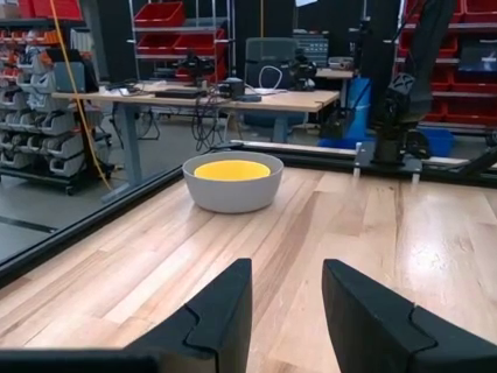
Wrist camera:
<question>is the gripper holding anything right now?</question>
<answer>No, there's nothing between the fingers.</answer>
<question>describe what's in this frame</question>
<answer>A black two-finger gripper points across a light wood tabletop toward a grey bowl with a yellow inside, with desks, a chair and shelves of bins in the background.</answer>
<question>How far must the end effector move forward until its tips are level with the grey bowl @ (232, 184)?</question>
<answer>43 centimetres</answer>
